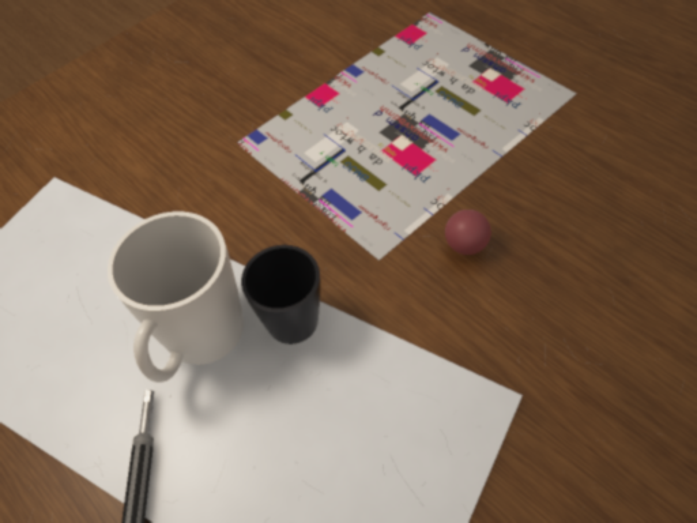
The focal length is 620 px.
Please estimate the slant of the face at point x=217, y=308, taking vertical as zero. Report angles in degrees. 3 deg.
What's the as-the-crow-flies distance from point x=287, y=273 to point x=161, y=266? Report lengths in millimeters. 101 mm.
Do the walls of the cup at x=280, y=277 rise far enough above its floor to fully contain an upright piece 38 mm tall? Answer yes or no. Yes.
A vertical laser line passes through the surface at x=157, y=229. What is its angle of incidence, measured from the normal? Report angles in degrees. 88 deg.
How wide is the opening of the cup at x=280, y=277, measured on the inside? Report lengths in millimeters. 54 mm.
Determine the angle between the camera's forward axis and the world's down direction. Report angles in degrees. 34 deg.
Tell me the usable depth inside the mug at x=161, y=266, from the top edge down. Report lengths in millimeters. 102 mm.
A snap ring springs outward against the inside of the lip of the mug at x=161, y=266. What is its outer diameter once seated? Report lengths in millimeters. 77 mm.
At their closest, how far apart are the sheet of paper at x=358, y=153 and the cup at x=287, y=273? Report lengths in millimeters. 74 mm.
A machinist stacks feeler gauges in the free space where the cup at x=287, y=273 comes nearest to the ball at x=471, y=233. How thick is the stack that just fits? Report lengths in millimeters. 125 mm.
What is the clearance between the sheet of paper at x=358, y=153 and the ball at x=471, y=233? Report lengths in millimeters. 29 mm.
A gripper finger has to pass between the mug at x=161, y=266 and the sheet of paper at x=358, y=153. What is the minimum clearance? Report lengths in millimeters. 119 mm.
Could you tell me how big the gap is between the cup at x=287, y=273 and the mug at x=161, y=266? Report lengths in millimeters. 5 mm.
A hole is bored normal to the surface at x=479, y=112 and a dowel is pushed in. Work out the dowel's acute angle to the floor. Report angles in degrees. 90 deg.
